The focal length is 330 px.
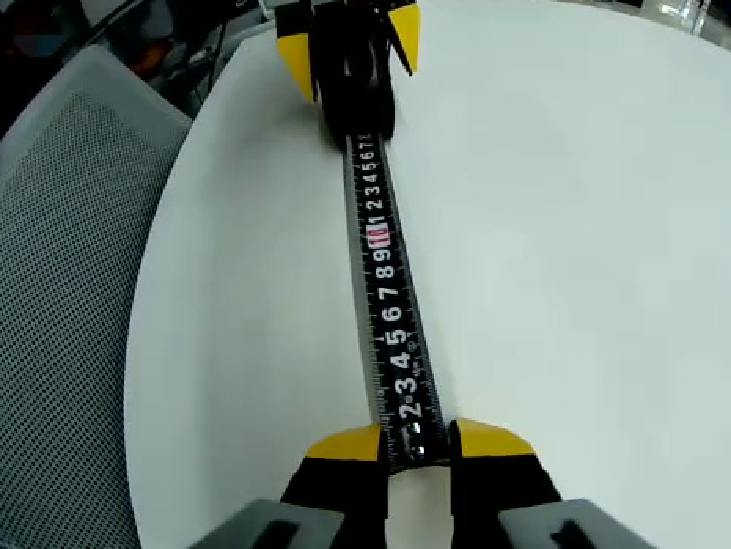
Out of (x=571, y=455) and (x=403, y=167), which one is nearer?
(x=571, y=455)

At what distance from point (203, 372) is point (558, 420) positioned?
0.173 m

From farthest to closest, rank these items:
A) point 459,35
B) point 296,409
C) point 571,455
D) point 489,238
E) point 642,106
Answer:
point 459,35 → point 642,106 → point 489,238 → point 296,409 → point 571,455

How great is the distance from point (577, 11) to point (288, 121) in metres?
0.496

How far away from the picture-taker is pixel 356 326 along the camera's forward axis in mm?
154

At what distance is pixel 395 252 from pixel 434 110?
0.134 m

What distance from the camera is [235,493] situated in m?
0.125

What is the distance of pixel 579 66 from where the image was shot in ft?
0.765

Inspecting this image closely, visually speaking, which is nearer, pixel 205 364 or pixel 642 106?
pixel 205 364

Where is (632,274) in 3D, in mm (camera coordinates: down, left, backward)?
(1, -139, -133)

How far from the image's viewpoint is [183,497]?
127 millimetres

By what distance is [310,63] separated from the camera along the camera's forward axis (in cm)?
17.8

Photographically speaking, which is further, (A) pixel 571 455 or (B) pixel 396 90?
(B) pixel 396 90

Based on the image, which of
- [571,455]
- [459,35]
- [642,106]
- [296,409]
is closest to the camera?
[571,455]

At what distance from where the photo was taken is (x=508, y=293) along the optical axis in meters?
0.145

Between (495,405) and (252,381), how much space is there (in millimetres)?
113

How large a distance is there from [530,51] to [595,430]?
342 mm

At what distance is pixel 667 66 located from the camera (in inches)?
9.04

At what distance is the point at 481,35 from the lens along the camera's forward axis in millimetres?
281

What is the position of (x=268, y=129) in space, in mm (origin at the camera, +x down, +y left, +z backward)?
(-116, 83, -247)

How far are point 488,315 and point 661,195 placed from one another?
15.5cm

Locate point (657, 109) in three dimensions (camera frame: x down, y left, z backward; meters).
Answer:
(-0.158, -0.265, -0.191)

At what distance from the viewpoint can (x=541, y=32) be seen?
0.915 feet
